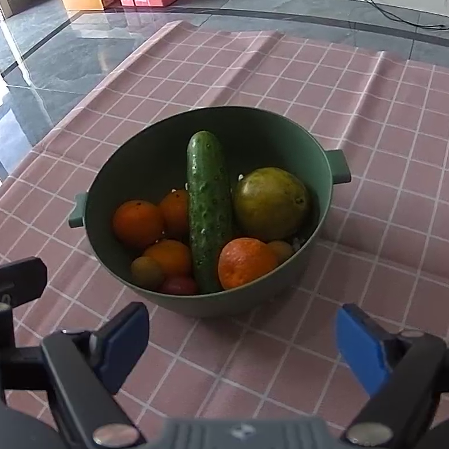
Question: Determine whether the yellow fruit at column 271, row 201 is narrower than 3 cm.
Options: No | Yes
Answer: No

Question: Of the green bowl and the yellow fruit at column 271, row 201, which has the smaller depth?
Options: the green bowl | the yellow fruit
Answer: the yellow fruit

